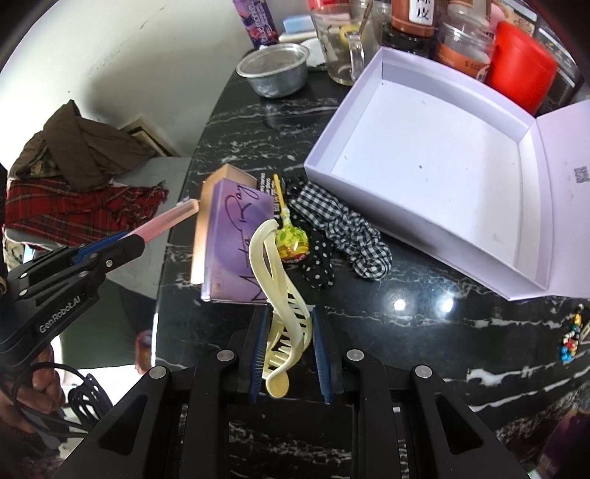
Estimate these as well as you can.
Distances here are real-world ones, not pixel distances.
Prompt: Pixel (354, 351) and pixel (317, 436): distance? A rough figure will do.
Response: 0.15 metres

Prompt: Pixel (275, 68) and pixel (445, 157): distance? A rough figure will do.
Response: 0.27 metres

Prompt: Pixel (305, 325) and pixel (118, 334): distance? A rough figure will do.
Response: 1.12 metres

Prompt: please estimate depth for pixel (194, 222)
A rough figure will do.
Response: 0.24 metres

